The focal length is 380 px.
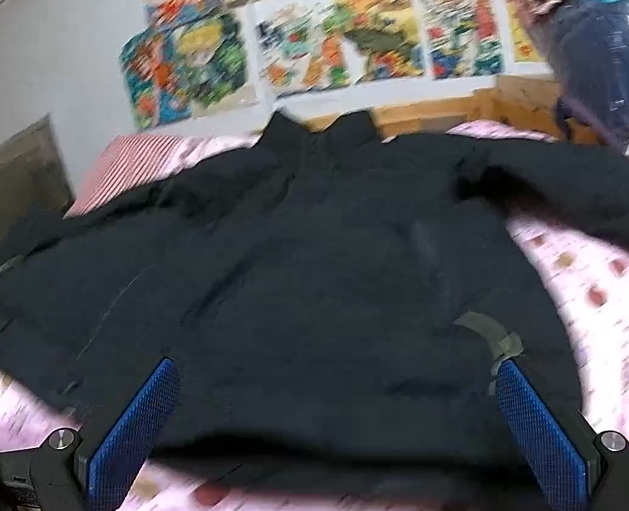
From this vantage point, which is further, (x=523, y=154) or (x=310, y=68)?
(x=310, y=68)

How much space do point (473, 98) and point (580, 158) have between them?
0.930 metres

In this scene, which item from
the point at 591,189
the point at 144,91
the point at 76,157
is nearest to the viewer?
the point at 591,189

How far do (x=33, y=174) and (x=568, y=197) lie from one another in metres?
2.064

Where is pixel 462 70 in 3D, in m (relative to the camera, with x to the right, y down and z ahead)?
(0.479, -0.607, 1.068)

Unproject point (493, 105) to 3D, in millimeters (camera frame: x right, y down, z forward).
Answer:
(558, -472, 1022)

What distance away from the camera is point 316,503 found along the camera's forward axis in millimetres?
138

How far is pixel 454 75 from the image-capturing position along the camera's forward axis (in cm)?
108.0

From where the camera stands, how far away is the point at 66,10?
1.097 meters

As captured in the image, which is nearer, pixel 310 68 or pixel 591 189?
pixel 591 189

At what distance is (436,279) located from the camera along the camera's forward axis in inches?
8.06

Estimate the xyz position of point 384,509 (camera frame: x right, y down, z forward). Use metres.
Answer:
(0.029, 0.109, 0.133)

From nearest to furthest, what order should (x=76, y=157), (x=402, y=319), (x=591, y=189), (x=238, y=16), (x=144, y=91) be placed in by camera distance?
(x=402, y=319), (x=591, y=189), (x=238, y=16), (x=144, y=91), (x=76, y=157)

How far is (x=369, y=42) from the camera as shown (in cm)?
107.5

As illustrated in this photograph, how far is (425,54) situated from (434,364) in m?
1.191

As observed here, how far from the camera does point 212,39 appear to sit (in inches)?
44.40

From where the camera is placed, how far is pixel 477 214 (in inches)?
11.71

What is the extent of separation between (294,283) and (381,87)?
110.0 cm

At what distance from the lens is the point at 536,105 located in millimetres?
743

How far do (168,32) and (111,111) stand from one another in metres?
0.402

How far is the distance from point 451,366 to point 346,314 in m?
0.061

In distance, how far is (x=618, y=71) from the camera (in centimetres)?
32.3

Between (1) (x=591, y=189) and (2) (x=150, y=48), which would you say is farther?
(2) (x=150, y=48)
